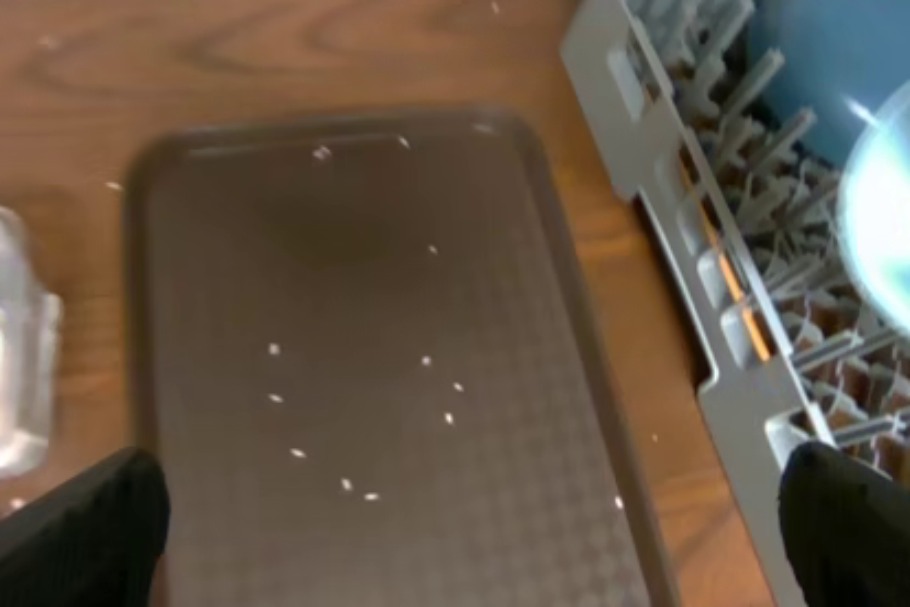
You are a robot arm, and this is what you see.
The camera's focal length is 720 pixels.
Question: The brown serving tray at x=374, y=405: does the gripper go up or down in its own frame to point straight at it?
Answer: down

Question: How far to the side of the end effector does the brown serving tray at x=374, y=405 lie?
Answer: 64 mm left

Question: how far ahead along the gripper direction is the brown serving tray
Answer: 286 mm

